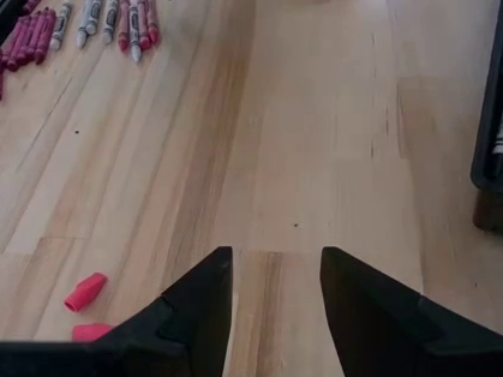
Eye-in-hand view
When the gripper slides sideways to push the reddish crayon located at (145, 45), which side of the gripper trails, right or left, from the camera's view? right
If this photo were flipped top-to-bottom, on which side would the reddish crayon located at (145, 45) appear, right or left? left
